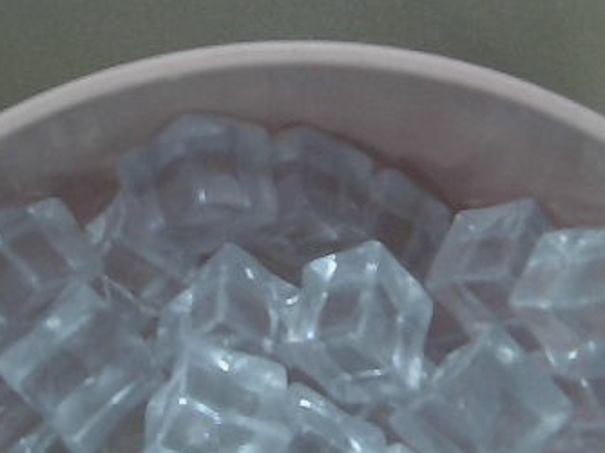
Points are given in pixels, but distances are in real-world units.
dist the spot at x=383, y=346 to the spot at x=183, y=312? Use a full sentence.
In the real scene, the spot at x=383, y=346 and the spot at x=183, y=312 are separated by 0.04 meters, point to point.
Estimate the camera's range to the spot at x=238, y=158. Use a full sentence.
The depth of the spot at x=238, y=158 is 0.16 meters.
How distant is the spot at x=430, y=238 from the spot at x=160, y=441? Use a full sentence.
The direct distance between the spot at x=160, y=441 and the spot at x=430, y=238 works out to 0.07 meters.
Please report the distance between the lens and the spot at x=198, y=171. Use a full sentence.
The spot at x=198, y=171 lies at roughly 0.16 meters from the camera.
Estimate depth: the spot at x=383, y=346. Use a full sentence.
In camera coordinates, the spot at x=383, y=346 has a depth of 0.17 meters.
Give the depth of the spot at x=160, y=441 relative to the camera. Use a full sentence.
The scene depth at the spot at x=160, y=441 is 0.17 meters.
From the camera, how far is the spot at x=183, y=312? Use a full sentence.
The camera sees the spot at x=183, y=312 at a depth of 0.17 meters.
